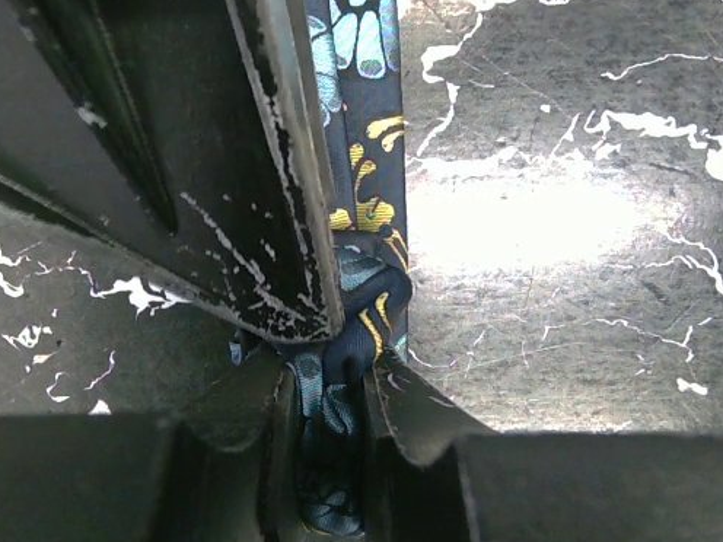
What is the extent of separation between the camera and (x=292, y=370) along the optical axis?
108mm

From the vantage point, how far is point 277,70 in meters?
0.069

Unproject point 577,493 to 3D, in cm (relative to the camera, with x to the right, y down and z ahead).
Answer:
(1.2, 1.3, 3.3)

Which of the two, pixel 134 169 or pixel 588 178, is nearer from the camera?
pixel 134 169

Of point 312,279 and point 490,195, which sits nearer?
point 312,279

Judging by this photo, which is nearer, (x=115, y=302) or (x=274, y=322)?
(x=274, y=322)

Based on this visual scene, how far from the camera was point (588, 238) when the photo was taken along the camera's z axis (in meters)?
0.160

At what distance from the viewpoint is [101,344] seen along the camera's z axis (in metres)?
0.159

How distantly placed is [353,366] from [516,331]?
61 millimetres

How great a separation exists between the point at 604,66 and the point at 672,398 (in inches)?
3.74

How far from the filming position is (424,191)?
0.160 meters

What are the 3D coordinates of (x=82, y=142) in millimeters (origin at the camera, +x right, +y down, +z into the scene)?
(-40, -18, 78)

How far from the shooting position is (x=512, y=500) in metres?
0.037

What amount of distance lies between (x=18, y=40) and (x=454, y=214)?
115 mm

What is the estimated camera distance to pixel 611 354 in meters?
0.161

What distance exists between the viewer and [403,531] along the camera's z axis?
66 mm

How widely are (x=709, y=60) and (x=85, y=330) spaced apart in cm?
19.2
